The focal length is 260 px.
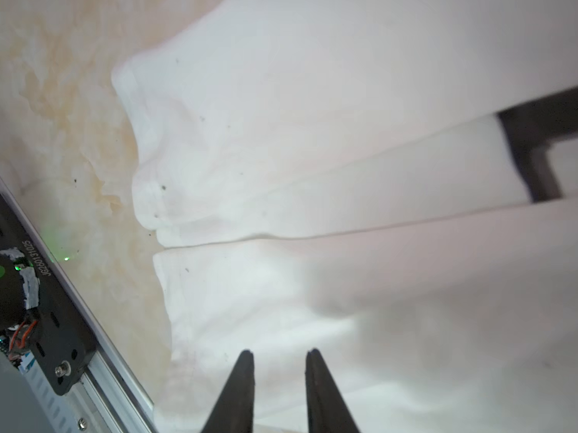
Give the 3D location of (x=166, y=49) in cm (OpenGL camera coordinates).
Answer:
(-8.3, 10.6, -17.1)

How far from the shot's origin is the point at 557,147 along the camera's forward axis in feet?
0.349

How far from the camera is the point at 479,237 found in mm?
117

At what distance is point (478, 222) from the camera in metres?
0.117

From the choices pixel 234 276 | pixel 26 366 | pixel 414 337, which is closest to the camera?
pixel 414 337

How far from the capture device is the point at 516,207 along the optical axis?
0.112 meters

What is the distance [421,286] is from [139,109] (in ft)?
0.684

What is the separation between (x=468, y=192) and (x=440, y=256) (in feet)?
0.097

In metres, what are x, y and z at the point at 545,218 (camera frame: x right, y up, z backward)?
(0.103, -0.001, -0.109)

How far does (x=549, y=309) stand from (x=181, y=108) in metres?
0.213

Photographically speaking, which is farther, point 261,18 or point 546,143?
point 261,18

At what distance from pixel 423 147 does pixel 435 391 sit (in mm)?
109

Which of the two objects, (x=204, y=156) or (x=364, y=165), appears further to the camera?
(x=204, y=156)

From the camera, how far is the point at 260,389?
0.162 m

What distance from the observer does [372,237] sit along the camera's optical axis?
133 mm

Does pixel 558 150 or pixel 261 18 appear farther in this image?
pixel 261 18

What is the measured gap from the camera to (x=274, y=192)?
0.149 metres

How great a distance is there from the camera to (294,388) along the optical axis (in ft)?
0.506

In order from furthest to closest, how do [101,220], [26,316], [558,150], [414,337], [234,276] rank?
[26,316] > [101,220] > [234,276] > [414,337] > [558,150]

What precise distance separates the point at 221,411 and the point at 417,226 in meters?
0.107

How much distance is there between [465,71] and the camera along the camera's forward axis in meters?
0.115

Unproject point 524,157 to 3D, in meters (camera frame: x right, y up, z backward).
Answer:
(0.096, 0.023, -0.110)

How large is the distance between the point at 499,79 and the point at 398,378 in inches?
5.35
